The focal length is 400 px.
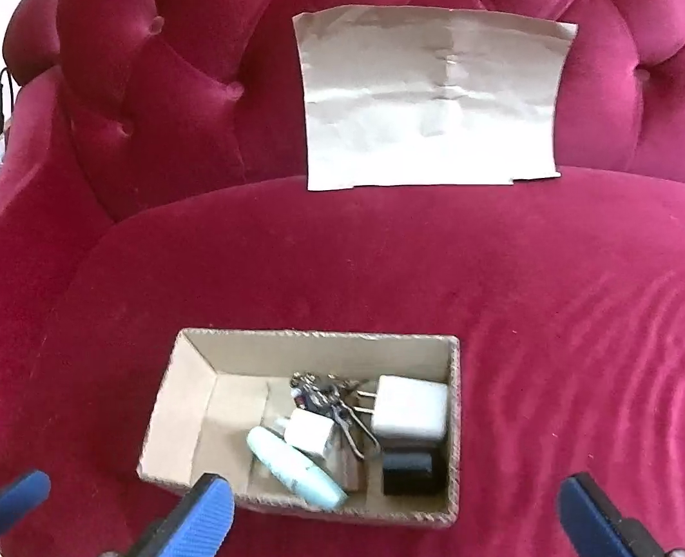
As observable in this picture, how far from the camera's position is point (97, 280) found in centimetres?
47.8

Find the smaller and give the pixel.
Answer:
(310, 429)

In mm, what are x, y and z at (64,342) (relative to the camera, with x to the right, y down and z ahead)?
(-363, 58, 417)

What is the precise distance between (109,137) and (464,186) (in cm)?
52.2

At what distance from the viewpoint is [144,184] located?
56.2 cm

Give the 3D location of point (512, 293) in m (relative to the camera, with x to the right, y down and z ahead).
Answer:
(0.153, 0.010, 0.337)

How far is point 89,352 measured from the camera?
0.39 m

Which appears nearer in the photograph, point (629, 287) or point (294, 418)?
point (294, 418)

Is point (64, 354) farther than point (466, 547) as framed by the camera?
Yes

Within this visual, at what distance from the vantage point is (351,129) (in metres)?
0.47

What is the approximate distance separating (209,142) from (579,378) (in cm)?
52.7

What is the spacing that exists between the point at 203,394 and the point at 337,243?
202mm

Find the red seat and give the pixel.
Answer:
(567,315)

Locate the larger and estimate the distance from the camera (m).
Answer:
(409, 410), 0.256 m

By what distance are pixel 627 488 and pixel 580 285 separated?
7.60 inches

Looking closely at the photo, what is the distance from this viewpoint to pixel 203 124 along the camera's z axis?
0.50 meters

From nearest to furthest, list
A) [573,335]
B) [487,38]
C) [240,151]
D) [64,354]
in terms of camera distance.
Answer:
[573,335]
[487,38]
[64,354]
[240,151]

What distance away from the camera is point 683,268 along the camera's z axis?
1.039ft

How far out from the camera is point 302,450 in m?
0.27

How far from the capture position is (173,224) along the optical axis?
0.51m
